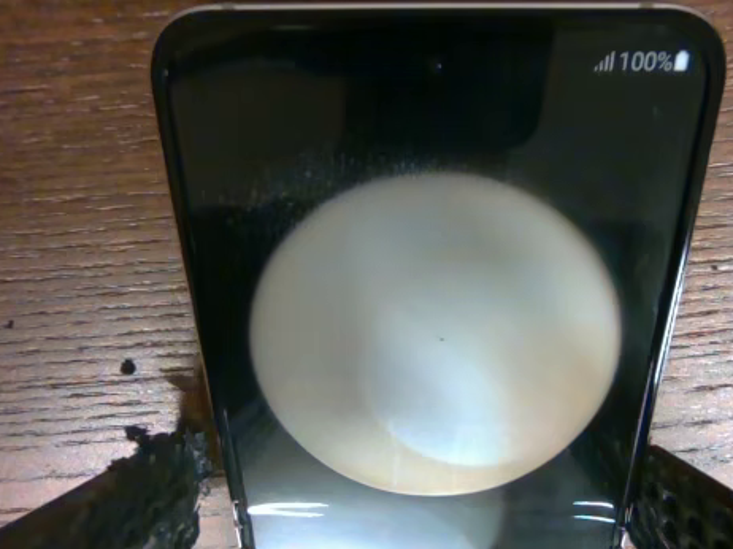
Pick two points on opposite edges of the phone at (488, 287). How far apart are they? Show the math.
True size ~ 7.4 cm
Edges: (189, 287), (679, 287)
Apparent size = 679 - 189 = 490 px
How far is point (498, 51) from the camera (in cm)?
6.3
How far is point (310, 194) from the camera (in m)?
0.070
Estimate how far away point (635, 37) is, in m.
0.063
